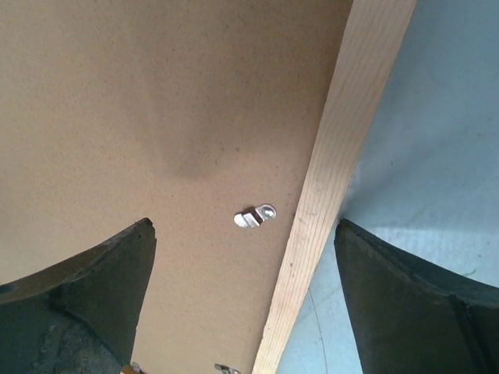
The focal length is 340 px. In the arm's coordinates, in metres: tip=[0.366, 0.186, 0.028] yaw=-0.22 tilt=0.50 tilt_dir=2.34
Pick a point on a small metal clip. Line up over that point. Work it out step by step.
Small metal clip: pixel (253, 216)
Where the gripper would land: (252, 213)
Gap right in the image ≈ 0.000 m
Gap up in the image ≈ -0.001 m
Image right, in the arm's axes = (cos(yaw), sin(yaw)) = (cos(-0.22), sin(-0.22)) = (0.976, -0.218)
Image up, in the arm's axes = (-sin(yaw), cos(yaw)) = (0.218, 0.976)
Move = gap right × image right + gap up × image up = 0.000 × (0.976, -0.218) + (-0.001) × (0.218, 0.976) = (0.000, -0.001) m
Target = tip + move = (0.366, 0.186) + (0.000, -0.001) = (0.366, 0.185) m
Length of the move = √(0.000² + (-0.001)²) = 0.001 m
Lined up before moving (within 0.02 m)? 0.001 < 0.02, so yes
